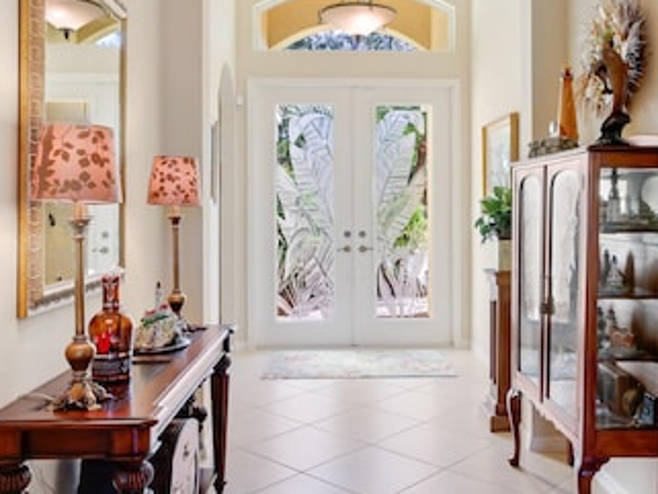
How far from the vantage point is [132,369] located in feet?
7.82

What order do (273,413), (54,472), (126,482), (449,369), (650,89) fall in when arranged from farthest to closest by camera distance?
(449,369) > (273,413) > (650,89) > (54,472) > (126,482)

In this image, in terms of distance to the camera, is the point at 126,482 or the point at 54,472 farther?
the point at 54,472

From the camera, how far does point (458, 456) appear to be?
380cm

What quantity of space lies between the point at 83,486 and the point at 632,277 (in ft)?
7.30

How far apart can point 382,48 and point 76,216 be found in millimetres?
5037

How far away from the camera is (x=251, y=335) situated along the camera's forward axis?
6510 mm

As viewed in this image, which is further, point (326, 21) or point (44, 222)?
point (326, 21)

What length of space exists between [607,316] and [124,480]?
6.30 feet

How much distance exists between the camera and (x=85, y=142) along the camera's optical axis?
73.7 inches

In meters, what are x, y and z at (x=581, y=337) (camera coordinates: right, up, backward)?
(0.97, -0.34, -2.63)

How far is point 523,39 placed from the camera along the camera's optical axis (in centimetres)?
379

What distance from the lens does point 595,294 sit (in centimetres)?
260

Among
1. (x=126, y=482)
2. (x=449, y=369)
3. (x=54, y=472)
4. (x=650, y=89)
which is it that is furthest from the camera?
(x=449, y=369)

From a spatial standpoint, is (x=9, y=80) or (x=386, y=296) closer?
(x=9, y=80)

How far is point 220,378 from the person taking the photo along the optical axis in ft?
10.9

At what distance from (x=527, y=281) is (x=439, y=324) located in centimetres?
314

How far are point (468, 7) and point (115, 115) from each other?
434 centimetres

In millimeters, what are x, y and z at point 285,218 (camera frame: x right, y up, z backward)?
(-397, 278, -6471)

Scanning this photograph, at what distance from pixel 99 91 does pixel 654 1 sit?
2252 millimetres

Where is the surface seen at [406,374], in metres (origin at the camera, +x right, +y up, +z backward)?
(0.63, -1.01, -5.55)

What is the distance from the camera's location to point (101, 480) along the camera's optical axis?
97.0 inches

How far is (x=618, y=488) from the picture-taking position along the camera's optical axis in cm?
319
